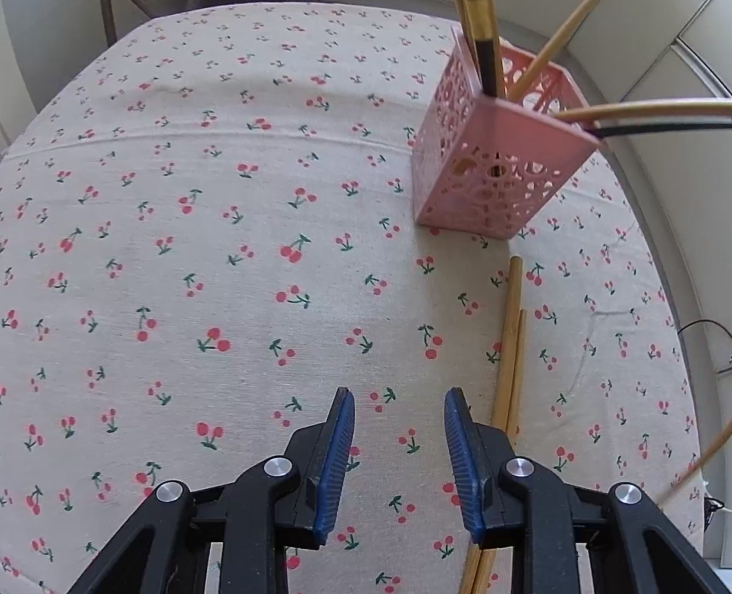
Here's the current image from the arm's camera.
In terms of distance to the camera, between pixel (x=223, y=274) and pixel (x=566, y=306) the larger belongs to pixel (x=566, y=306).
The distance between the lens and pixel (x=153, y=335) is 16 cm.
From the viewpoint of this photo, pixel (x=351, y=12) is 32 cm away.
